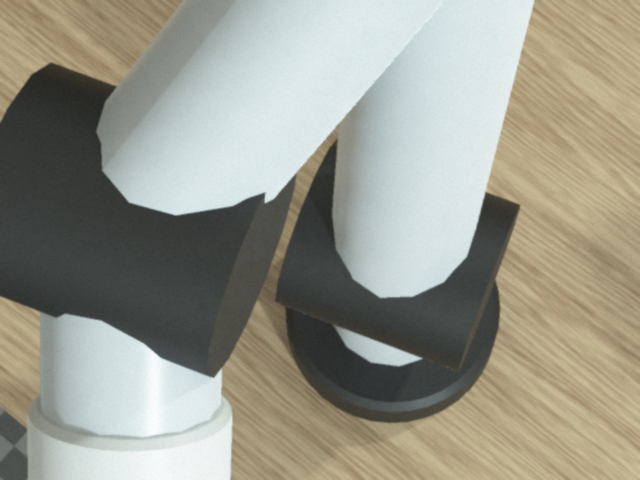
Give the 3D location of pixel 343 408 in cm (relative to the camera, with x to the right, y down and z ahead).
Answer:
(1.2, 8.8, 103.7)

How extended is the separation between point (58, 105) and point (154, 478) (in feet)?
0.44

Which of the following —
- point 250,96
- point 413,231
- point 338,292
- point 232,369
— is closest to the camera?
point 250,96

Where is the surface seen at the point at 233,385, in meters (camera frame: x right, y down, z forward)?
(-0.046, 0.078, 1.052)

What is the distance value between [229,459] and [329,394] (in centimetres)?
30.2

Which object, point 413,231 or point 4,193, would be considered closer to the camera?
point 4,193

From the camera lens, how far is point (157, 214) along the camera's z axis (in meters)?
0.66

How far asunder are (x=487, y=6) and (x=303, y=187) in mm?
437

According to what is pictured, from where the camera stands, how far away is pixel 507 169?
3.570 feet

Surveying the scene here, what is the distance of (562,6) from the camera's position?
1118mm

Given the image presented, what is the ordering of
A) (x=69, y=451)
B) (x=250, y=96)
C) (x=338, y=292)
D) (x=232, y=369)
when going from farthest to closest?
(x=232, y=369), (x=338, y=292), (x=69, y=451), (x=250, y=96)

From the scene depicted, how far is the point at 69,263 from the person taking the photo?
0.67 meters

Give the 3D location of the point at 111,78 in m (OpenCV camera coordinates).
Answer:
(-0.117, -0.090, 1.106)

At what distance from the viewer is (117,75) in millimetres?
1106

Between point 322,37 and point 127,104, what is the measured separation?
81mm

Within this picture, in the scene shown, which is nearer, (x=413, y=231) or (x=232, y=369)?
(x=413, y=231)

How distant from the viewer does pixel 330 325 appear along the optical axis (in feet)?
3.36

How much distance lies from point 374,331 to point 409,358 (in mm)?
87

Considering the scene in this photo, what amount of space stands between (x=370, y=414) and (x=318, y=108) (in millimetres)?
414

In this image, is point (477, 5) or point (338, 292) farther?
point (338, 292)

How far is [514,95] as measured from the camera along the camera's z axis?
3.614 feet

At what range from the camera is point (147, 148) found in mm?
652

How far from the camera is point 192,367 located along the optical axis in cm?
68.3
